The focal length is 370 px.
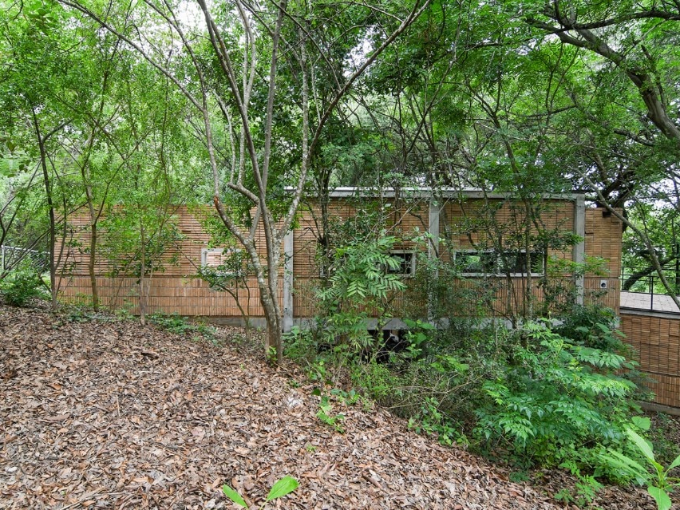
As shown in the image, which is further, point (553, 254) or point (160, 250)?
point (553, 254)

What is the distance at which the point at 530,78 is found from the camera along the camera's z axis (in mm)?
6065

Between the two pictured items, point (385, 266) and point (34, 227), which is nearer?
point (385, 266)

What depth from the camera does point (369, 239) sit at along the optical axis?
15.1ft

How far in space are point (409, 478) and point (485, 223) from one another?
4611 millimetres

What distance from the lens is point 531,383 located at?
415 centimetres

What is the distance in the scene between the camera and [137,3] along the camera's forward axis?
4.91 meters

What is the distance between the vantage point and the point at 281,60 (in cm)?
523

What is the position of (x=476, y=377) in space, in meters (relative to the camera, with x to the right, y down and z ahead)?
(1.55, 1.40, 4.28)

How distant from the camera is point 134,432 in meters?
2.70

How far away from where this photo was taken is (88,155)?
4939mm

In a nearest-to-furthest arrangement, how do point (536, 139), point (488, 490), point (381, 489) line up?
point (381, 489) < point (488, 490) < point (536, 139)

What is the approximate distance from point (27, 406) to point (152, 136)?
3.95 metres

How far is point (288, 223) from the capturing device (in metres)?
4.27

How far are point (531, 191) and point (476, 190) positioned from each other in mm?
1521

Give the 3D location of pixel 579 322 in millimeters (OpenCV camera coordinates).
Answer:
(4074, 1153, 6450)

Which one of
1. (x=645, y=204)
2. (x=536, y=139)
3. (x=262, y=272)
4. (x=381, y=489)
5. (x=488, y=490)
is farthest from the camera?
(x=645, y=204)

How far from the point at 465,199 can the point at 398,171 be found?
1.89m

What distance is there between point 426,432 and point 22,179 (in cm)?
1155

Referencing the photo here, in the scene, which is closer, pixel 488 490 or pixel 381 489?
pixel 381 489

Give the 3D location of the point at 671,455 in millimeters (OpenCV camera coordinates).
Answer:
(4601, 2782, 5306)

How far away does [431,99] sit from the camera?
5.71 m

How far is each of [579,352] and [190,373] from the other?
3.95 meters
